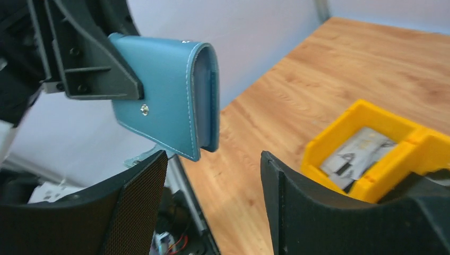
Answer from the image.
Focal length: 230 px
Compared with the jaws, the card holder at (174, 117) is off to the left.
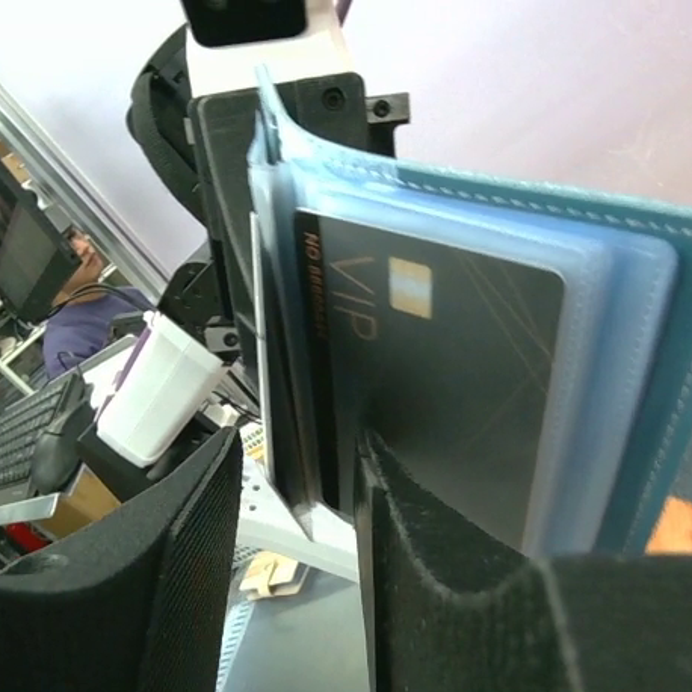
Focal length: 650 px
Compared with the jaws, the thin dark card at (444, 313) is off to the right.
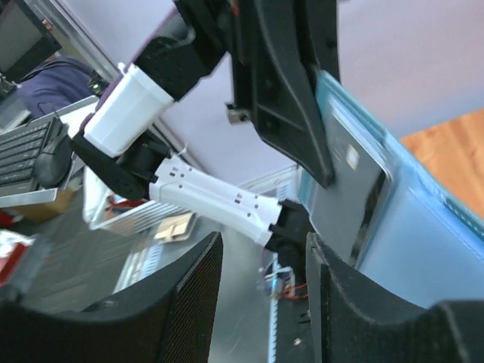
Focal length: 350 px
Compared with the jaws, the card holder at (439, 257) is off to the right.
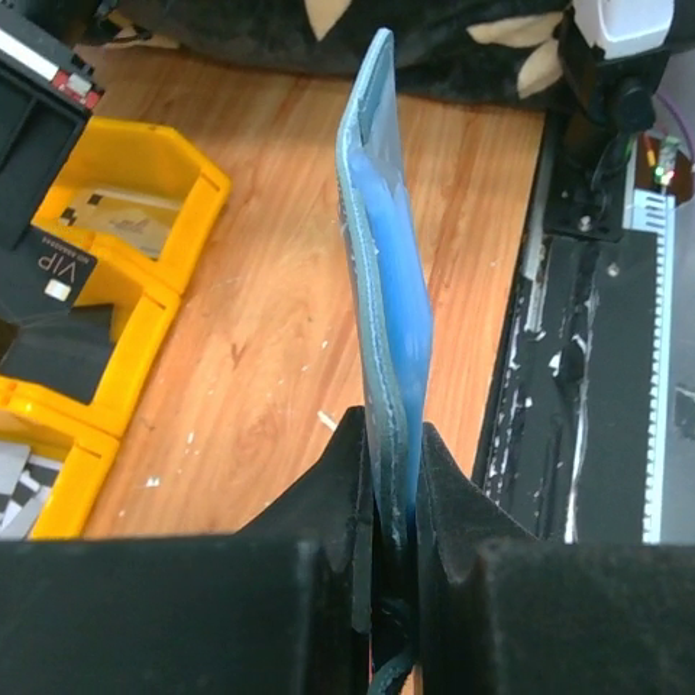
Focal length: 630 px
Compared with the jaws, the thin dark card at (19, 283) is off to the left.
